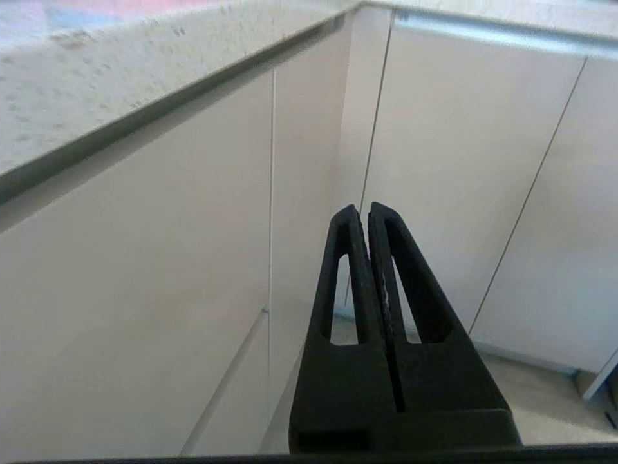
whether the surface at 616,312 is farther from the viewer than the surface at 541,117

yes

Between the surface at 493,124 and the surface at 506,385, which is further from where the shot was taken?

surface at 506,385

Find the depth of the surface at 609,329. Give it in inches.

36.4

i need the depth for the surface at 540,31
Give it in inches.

25.7

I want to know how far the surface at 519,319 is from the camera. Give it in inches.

38.7

